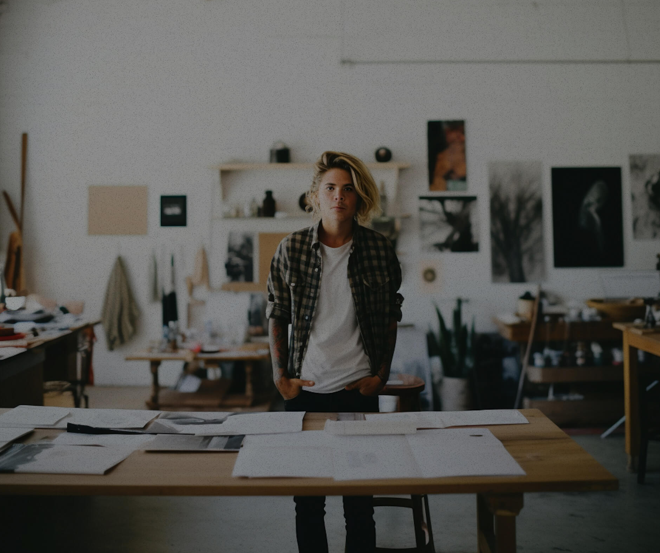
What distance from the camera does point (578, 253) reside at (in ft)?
15.6

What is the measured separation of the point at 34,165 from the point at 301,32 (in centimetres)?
281

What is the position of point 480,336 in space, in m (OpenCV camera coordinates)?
(1.36, 0.54, 4.72)

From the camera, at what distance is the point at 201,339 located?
4689 mm

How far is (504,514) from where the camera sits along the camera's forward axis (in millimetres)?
1206

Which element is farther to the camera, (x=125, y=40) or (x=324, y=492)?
(x=125, y=40)

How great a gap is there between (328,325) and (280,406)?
280 centimetres

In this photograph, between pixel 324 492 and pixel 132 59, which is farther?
pixel 132 59

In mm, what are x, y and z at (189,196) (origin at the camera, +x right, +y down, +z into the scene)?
(-1318, -750, 4927)

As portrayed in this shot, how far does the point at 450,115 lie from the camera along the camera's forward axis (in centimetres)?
480

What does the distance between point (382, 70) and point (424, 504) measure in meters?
3.92

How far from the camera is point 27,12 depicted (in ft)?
16.3

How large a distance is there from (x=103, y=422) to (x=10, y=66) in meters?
4.75

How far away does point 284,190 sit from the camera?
4.87 metres

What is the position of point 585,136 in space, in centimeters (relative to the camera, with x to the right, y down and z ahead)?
(233, -127, 478)

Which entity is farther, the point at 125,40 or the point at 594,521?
the point at 125,40

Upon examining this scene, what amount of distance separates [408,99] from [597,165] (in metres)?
1.81

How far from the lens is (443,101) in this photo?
15.8ft

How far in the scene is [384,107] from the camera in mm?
4815

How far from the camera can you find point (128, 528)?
99.6 inches

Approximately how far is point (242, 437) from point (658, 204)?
4.74 meters

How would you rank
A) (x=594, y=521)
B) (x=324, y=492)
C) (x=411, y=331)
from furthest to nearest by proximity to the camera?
1. (x=411, y=331)
2. (x=594, y=521)
3. (x=324, y=492)

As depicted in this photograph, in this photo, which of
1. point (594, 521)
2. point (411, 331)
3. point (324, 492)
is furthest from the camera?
point (411, 331)
